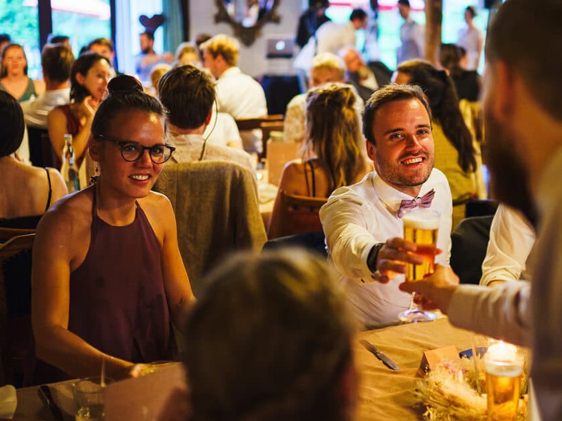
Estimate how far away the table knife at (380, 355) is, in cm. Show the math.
Edges: (363, 340), (397, 370)
Real size across the view ≈ 10.5 cm
Size in the image = √((397 - 363)² + (370 - 340)²) = 45 px
Focal length ≈ 800 px
Distance from the camera = focal length × real size / size in the image = 800 × 10.5 / 45 = 186.7 cm
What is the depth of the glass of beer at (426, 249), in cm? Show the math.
Edges: (420, 209), (420, 320)
Real size across the view ≈ 22.9 cm
Size in the image = 320 - 209 = 111 px
Distance from the camera = focal length × real size / size in the image = 800 × 22.9 / 111 = 165.0 cm
